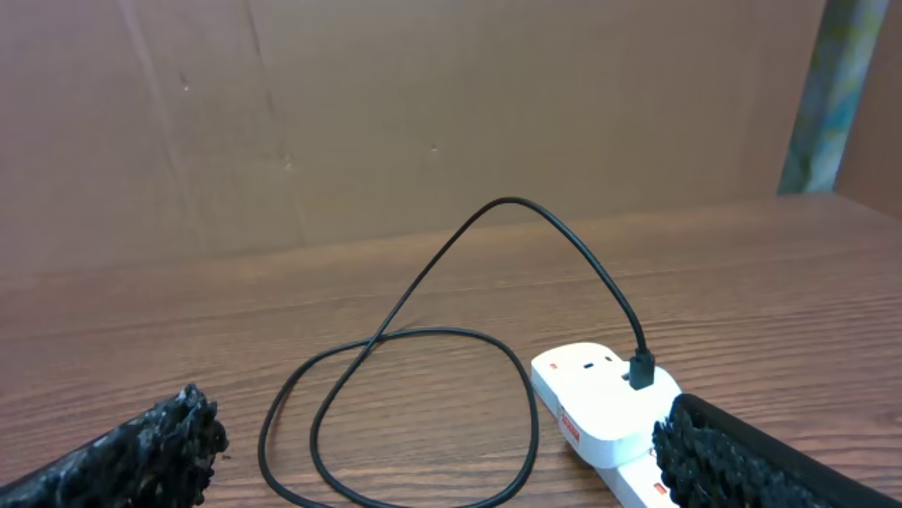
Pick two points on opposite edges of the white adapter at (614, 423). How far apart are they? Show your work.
True size ≈ 7.3 cm
Edges: (575, 449), (675, 383)
Size in pixels = √((675 - 575)² + (449 - 383)²) = 120 px
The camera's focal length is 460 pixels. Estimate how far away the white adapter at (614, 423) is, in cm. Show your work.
Depth = focal length · true size / size in pixels = 460 · 7.3 / 120 = 28.0 cm
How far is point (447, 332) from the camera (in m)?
0.444
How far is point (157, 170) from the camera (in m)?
0.597
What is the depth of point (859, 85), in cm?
59.7
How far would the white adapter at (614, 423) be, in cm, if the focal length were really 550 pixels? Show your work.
Depth = focal length · true size / size in pixels = 550 · 7.3 / 120 = 33.5 cm
